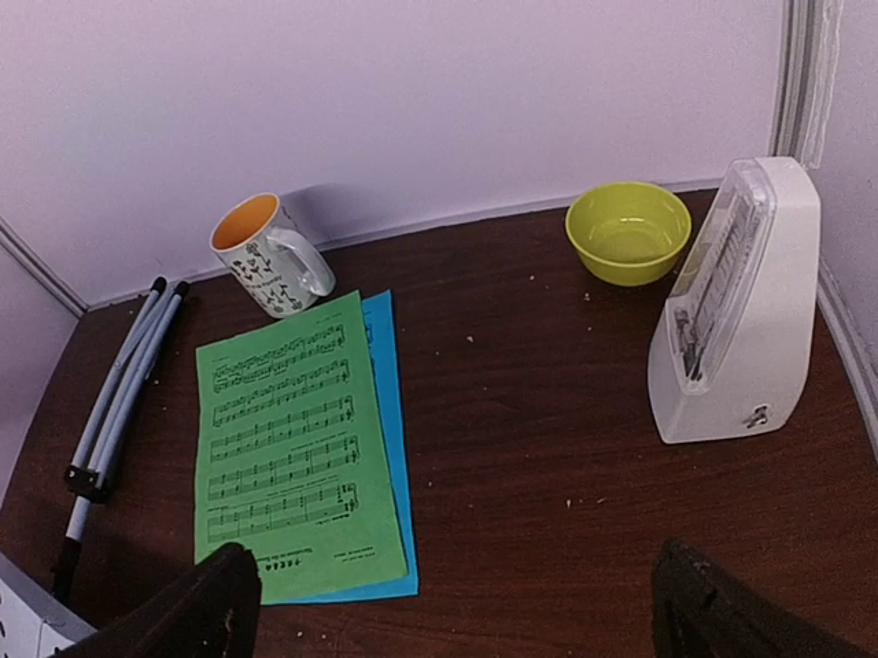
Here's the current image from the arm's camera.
the white metronome left-right relation to gripper - right
the white metronome depth from viewpoint - 20.7 centimeters
